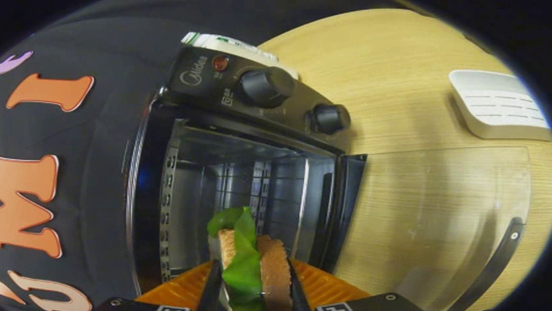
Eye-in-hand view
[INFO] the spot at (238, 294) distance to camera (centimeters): 9.5
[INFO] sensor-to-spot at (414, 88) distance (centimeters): 16.9
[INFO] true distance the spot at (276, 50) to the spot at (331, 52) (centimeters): 14.8
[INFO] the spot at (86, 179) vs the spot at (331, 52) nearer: spot at (331, 52)
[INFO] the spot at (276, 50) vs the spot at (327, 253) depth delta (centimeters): 18.3
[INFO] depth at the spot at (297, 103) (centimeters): 17.2
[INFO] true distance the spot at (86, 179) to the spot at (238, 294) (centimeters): 56.5
